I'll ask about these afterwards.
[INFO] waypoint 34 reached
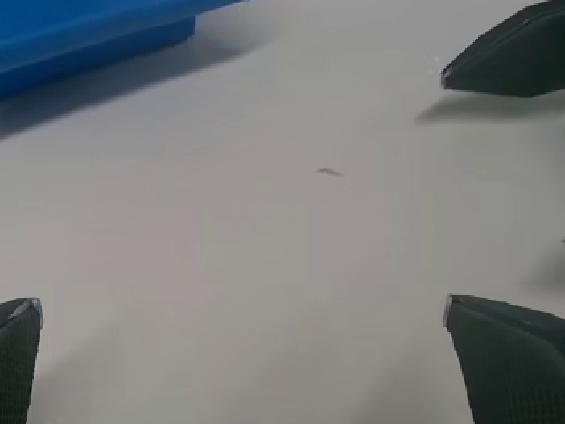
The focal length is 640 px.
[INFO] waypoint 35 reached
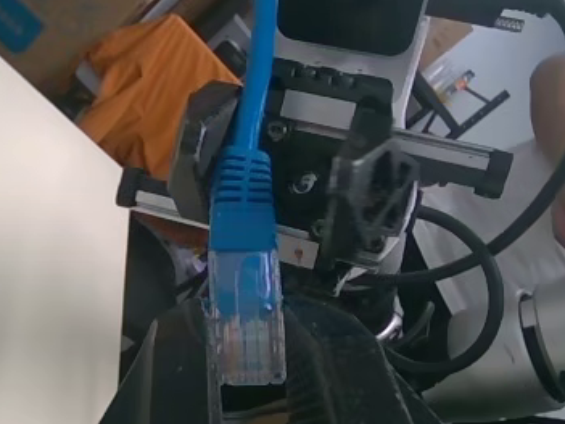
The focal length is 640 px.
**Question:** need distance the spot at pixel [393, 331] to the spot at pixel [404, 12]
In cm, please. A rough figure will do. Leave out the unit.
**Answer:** 14

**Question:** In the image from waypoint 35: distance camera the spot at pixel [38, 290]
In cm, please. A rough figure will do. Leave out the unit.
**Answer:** 36

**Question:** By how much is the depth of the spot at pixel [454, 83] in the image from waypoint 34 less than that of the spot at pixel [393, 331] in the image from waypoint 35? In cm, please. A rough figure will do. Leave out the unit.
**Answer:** 7

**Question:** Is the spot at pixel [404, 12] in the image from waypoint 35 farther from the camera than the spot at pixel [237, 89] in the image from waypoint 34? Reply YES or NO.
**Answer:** NO

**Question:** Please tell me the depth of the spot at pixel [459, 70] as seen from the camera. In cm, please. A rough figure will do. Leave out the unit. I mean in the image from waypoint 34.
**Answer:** 21

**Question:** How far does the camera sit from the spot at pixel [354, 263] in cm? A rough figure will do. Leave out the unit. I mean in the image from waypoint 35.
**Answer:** 18

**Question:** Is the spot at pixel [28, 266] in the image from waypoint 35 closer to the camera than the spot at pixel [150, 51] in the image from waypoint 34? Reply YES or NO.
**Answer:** NO

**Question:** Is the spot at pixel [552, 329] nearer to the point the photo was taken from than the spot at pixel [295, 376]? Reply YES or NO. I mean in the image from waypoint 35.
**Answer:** NO

